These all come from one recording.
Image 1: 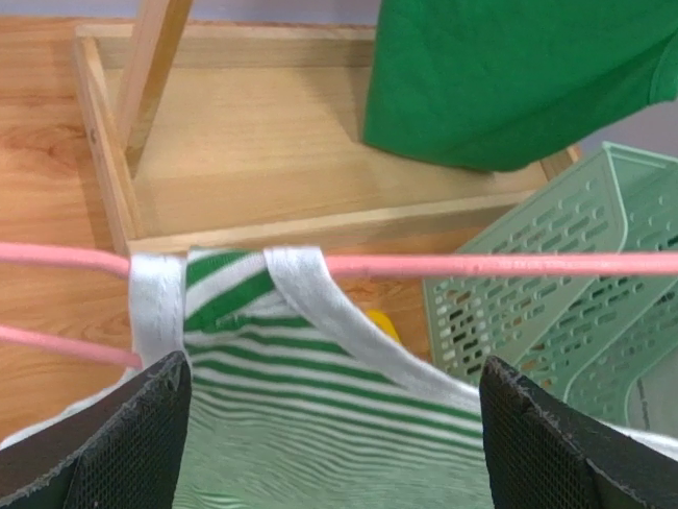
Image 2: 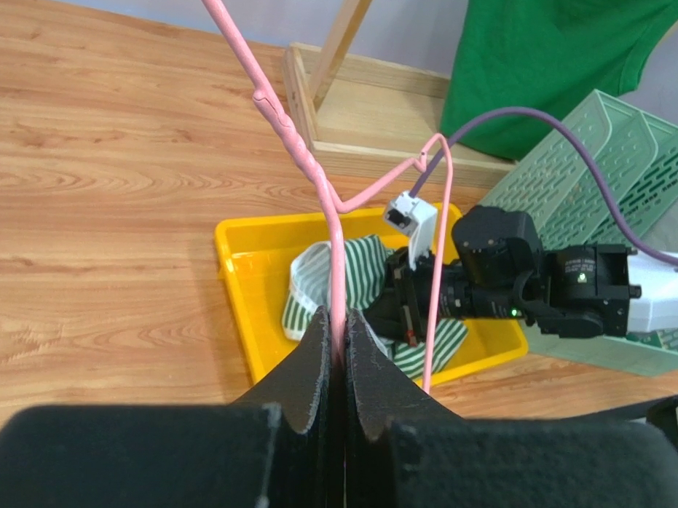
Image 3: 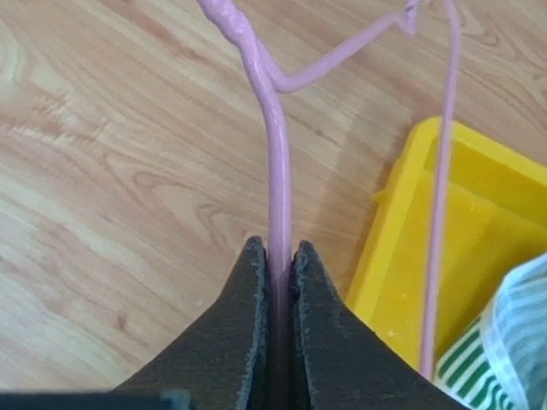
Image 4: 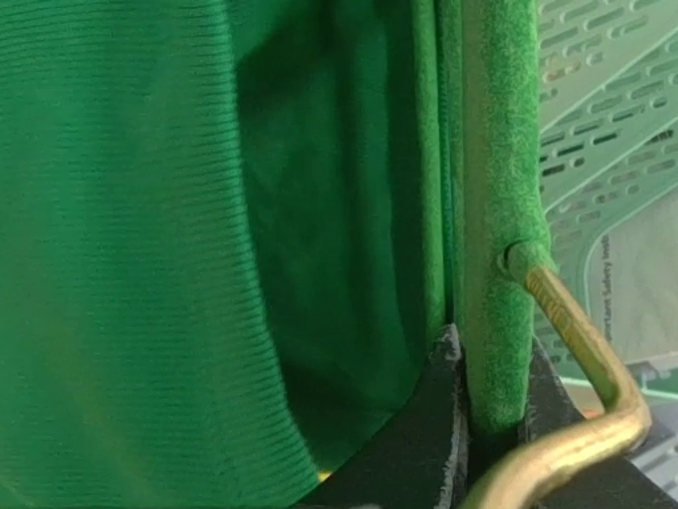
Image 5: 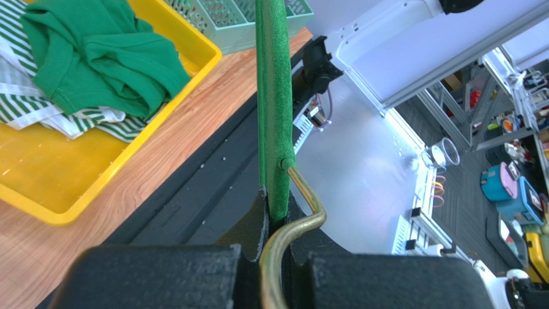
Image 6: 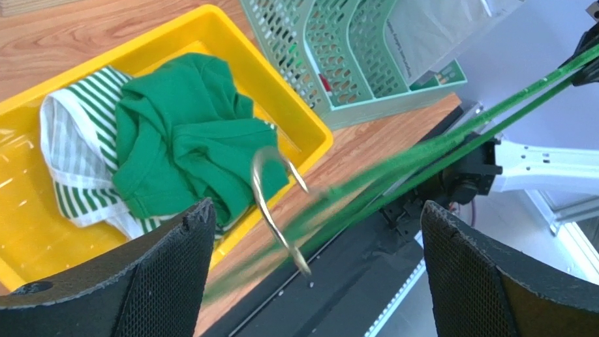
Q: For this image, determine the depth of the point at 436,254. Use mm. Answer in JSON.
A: {"result_mm": 128}
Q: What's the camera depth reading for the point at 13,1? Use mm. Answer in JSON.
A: {"result_mm": 471}
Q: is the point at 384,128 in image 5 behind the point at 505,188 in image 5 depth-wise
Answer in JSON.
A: {"result": false}
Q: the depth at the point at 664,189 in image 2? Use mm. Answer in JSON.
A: {"result_mm": 665}
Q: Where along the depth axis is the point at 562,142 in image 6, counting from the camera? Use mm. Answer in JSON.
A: {"result_mm": 802}
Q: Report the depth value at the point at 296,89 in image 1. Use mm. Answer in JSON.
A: {"result_mm": 771}
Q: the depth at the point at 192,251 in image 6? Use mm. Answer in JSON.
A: {"result_mm": 125}
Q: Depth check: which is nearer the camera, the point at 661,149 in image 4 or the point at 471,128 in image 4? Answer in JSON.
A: {"result": "point at 471,128 in image 4"}
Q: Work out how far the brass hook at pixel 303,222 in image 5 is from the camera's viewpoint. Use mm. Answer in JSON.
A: {"result_mm": 91}
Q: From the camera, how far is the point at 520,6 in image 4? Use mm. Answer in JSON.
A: {"result_mm": 94}
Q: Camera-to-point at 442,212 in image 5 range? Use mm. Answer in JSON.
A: {"result_mm": 2445}
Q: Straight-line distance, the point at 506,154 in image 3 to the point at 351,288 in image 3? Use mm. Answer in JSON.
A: {"result_mm": 123}
